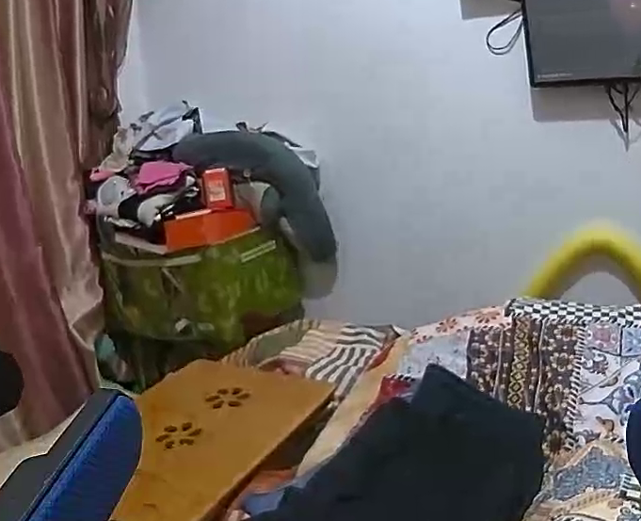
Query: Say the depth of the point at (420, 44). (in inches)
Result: 62.7 inches.
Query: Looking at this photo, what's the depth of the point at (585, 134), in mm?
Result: 1425 millimetres.
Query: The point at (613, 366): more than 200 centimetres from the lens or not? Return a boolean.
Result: False
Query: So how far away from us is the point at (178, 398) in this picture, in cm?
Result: 99.2 centimetres.
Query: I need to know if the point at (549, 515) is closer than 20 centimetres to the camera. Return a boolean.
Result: False
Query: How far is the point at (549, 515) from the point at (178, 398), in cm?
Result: 68.7 centimetres.
